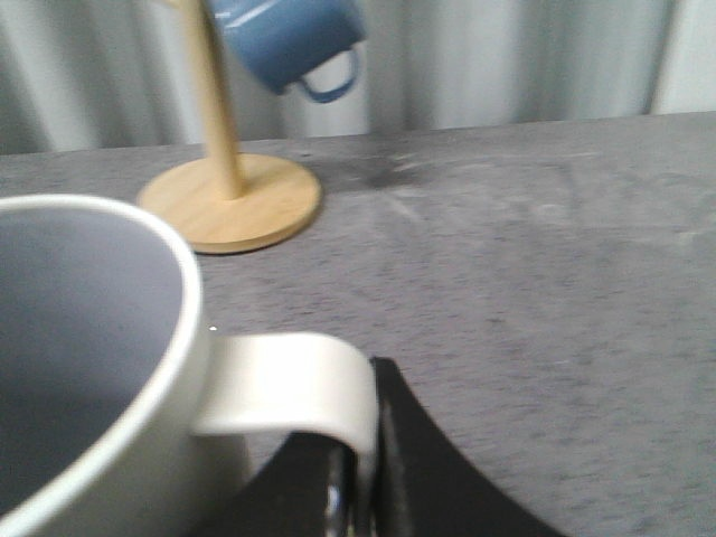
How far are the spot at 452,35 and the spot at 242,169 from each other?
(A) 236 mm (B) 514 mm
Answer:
(A) 236 mm
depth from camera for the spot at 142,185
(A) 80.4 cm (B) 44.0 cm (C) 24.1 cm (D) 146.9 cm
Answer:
(B) 44.0 cm
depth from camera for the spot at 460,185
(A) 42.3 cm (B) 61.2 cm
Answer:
(A) 42.3 cm
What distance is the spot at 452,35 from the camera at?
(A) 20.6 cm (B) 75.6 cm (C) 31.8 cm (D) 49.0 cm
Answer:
(D) 49.0 cm
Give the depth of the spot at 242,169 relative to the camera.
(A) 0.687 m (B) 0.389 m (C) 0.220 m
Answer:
(B) 0.389 m
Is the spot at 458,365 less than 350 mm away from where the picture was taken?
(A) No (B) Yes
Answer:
(B) Yes
